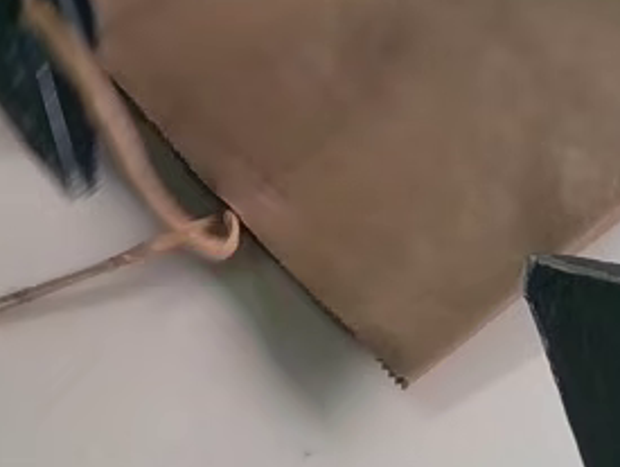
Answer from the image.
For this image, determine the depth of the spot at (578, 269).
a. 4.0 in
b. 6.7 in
a.
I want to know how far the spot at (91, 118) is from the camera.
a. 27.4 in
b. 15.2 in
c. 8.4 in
c.
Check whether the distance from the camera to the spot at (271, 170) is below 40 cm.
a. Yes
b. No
a.
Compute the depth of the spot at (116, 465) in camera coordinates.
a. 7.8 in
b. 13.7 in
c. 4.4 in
a.
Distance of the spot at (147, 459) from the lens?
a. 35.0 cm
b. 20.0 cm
b.
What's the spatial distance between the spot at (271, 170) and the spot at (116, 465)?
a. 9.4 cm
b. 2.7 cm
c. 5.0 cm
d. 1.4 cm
a.
